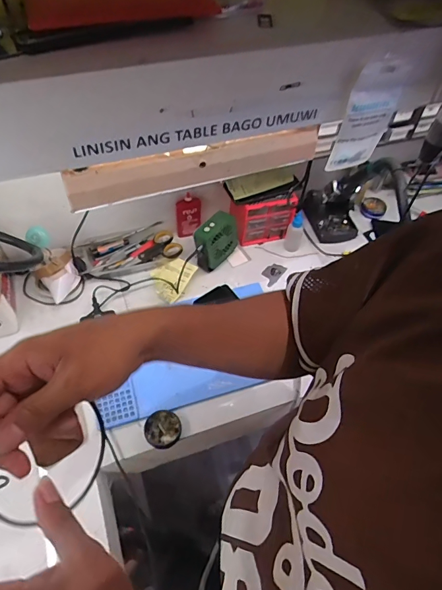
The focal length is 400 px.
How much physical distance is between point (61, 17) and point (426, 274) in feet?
1.208

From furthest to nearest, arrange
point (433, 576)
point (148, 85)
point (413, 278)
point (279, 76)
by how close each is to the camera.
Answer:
point (279, 76)
point (148, 85)
point (413, 278)
point (433, 576)

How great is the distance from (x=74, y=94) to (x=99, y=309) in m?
0.510

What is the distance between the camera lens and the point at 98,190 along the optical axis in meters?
0.435

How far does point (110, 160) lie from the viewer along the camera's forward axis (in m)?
0.423

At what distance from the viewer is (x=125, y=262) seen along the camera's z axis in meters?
0.857

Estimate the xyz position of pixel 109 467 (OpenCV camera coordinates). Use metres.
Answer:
(-0.186, 0.289, 0.665)

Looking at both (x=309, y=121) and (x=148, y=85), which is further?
(x=309, y=121)

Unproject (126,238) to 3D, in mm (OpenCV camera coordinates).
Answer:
(-217, -130, 917)

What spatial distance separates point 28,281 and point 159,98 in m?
0.574

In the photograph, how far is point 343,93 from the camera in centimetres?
45.9

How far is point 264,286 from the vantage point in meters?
0.870

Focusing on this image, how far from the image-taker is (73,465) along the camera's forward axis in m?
0.640

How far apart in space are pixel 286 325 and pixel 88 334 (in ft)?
0.688

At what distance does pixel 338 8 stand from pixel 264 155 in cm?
19.0

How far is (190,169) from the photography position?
45.5 centimetres

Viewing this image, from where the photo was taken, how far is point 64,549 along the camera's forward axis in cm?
28.0

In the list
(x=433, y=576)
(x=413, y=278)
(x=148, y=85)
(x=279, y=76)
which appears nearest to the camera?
(x=433, y=576)

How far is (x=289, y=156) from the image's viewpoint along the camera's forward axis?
49.7 centimetres

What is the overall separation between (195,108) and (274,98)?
9.1cm

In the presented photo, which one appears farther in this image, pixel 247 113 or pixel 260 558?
pixel 247 113

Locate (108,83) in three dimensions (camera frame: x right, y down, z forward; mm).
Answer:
(-100, -187, 352)
